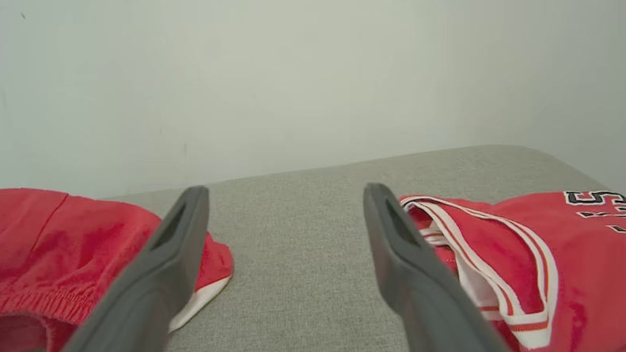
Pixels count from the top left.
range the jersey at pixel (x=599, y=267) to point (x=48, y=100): 73.5cm.
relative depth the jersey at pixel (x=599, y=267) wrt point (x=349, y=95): -40.0cm.
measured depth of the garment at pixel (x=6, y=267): 22.9cm.
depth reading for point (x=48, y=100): 60.8cm.
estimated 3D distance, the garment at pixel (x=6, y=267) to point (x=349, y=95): 52.2cm.
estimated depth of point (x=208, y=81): 61.8cm.
